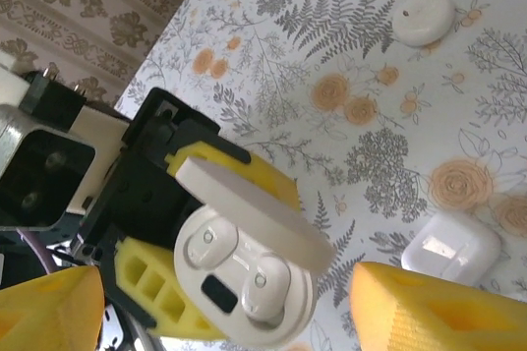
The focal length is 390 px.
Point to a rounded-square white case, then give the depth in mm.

450,247, 253 mm

